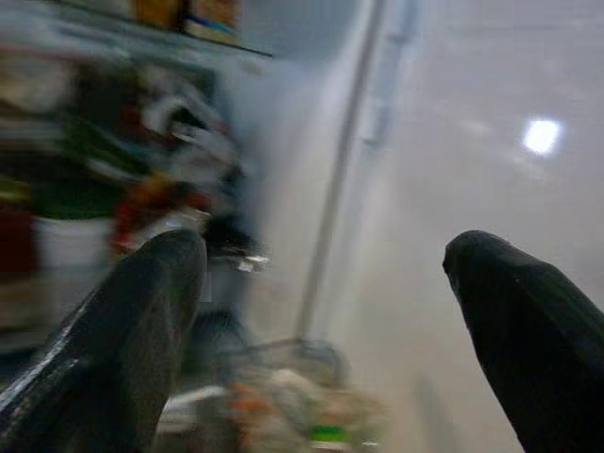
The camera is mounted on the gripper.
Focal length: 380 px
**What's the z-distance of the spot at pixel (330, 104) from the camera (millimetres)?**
384 millimetres.

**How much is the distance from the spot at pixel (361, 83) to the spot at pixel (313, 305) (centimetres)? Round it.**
About 22 centimetres apart.

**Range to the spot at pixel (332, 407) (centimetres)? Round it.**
Maybe 31 centimetres.

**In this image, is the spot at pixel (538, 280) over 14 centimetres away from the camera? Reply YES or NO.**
NO

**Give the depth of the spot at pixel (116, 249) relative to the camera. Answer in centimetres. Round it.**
That's 44 centimetres.

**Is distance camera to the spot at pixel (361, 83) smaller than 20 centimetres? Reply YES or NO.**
NO

